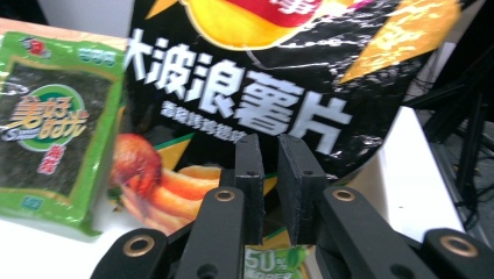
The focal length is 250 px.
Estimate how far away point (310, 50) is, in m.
0.089
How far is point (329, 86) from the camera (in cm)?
9.0
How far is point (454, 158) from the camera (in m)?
1.009
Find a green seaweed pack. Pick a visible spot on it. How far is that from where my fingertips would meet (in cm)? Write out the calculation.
Where the fingertips would meet: at (266, 158), depth ≈ 11.2 cm
Green seaweed pack: at (61, 78), depth ≈ 18.2 cm
Ahead = object depth - fingertip depth = 18.2 - 11.2 = 7.0 cm
Right of the fingertips ≈ -14.3 cm
Down from the fingertips ≈ -5.3 cm
Distance = sqrt(ahead^2 + right^2 + down^2) = sqrt(7.0^2 + (-14.3)^2 + (-5.3)^2) = 16.8 cm
